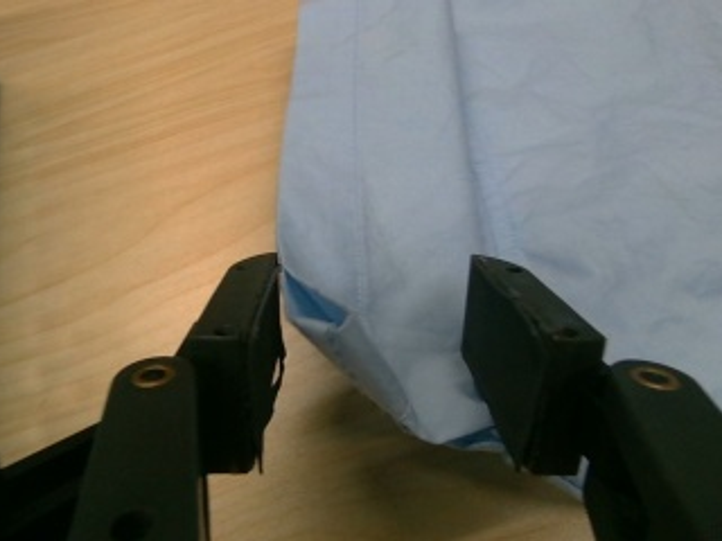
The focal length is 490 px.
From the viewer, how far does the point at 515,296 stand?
8.4cm

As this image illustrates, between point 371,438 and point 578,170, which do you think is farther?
point 578,170

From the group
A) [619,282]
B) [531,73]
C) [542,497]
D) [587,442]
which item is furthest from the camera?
[531,73]

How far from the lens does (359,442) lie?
4.68 inches

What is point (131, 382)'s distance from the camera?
6.6 centimetres

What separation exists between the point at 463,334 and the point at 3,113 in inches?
7.85

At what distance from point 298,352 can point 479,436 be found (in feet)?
0.154

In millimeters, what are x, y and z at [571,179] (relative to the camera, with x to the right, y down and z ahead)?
(63, -27, 149)

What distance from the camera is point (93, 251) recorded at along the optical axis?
0.151 m

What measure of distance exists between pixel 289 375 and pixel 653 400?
8.5cm

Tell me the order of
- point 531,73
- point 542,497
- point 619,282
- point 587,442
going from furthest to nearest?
point 531,73 → point 619,282 → point 542,497 → point 587,442

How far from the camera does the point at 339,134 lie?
16.2 centimetres

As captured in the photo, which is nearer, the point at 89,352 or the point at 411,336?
the point at 411,336

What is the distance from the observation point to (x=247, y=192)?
0.519 feet

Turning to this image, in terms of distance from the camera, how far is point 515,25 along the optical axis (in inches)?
7.33

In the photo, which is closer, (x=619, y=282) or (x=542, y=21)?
(x=619, y=282)

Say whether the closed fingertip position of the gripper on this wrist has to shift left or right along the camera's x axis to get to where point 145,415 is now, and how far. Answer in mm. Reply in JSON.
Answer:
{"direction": "left", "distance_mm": 30}

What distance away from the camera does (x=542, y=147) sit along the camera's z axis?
0.157 metres

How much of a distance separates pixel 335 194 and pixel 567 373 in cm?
9.1

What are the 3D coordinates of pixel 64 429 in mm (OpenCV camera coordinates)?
(-78, 42, 123)

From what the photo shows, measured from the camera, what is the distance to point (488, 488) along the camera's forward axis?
0.112 metres

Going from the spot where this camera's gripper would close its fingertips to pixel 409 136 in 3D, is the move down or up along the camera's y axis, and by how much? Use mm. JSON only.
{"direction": "up", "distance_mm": 50}

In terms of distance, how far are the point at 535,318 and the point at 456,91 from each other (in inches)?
4.41

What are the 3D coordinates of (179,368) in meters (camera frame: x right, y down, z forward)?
(-0.026, 0.014, 0.068)

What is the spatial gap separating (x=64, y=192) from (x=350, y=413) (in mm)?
125

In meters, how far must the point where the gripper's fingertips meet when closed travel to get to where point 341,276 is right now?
0.017

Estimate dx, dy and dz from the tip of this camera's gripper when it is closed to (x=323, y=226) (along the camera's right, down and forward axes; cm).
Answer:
(-1.4, -2.0, 2.5)
